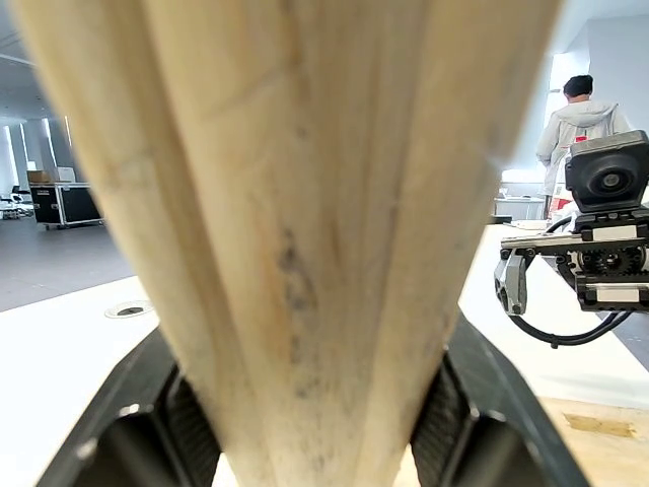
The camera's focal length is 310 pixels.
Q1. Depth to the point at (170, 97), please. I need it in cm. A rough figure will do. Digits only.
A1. 3

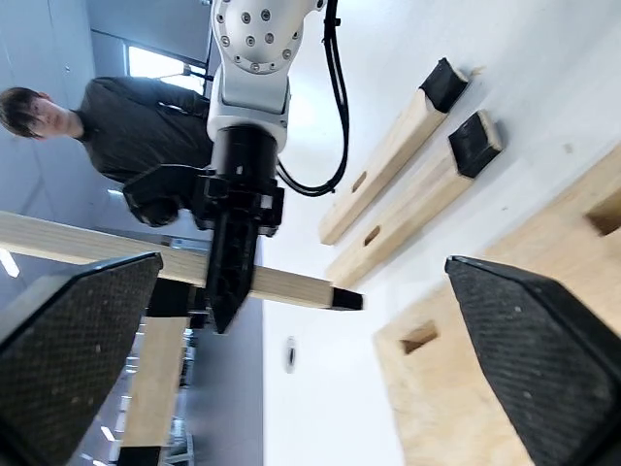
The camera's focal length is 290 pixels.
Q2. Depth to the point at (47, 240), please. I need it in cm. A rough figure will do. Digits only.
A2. 16

